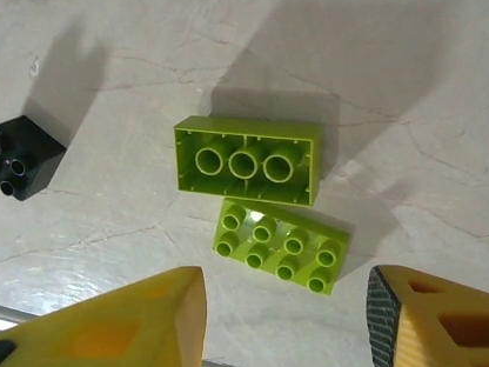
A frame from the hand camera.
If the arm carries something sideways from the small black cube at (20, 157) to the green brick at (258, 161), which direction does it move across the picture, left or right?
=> right
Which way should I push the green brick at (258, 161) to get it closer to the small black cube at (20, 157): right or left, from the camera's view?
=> left
